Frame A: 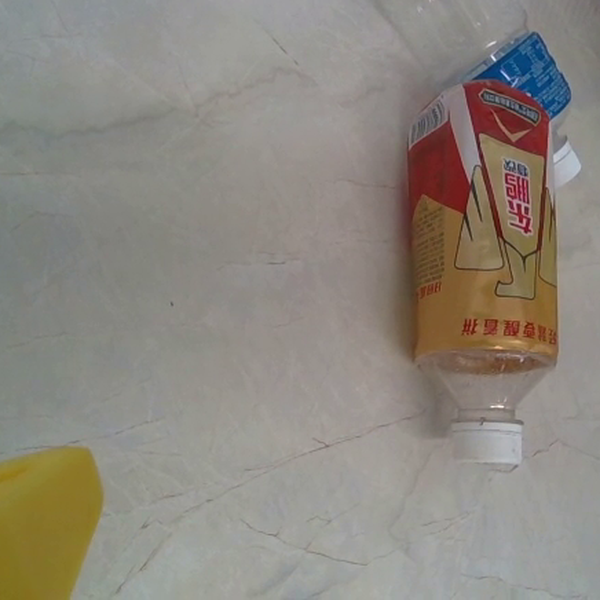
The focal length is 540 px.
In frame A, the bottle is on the right.
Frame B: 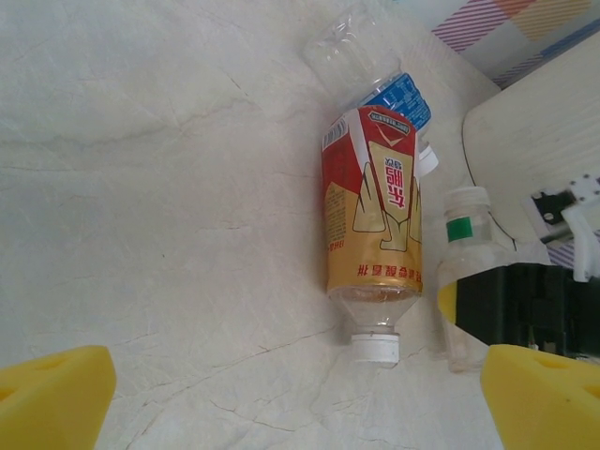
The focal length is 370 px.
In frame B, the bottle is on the right.
